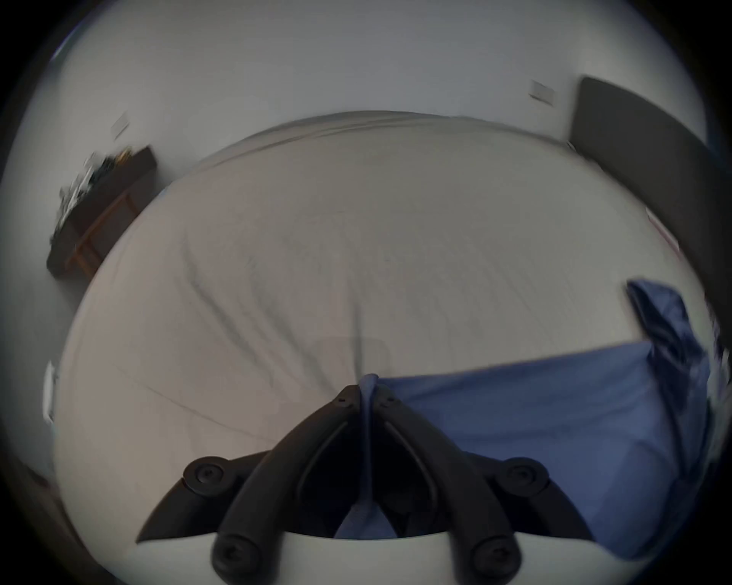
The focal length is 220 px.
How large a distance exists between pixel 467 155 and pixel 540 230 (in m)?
0.25

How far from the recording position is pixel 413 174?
0.936 ft

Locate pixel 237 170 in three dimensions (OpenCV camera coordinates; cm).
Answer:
(-31.5, -30.0, 41.3)

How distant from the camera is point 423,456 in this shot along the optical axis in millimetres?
54

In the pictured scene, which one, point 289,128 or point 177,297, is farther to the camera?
point 289,128

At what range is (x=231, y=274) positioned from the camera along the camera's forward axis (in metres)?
0.19

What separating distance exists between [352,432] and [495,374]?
99 millimetres

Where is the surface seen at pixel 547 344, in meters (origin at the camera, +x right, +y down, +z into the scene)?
(0.134, 0.038, 0.121)

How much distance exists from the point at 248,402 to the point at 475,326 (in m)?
0.16

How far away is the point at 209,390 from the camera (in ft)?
0.41

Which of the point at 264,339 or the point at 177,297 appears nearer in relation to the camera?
the point at 264,339

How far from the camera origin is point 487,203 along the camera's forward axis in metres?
0.23

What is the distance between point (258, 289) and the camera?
176mm

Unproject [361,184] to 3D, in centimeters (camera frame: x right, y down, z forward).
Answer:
(-0.7, -15.0, 27.4)

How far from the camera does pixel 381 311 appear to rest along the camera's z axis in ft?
0.50

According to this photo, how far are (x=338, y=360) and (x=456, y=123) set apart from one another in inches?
34.09

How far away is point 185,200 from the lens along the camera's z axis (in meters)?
0.37

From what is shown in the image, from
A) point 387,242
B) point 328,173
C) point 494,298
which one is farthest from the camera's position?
point 328,173

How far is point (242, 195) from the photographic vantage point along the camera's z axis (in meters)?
0.31

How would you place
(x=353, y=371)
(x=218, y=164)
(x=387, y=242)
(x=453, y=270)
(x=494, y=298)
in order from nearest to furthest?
(x=353, y=371) → (x=494, y=298) → (x=453, y=270) → (x=387, y=242) → (x=218, y=164)

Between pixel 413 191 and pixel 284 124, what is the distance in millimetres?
849

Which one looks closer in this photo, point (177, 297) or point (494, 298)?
point (494, 298)

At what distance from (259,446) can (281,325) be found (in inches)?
3.43
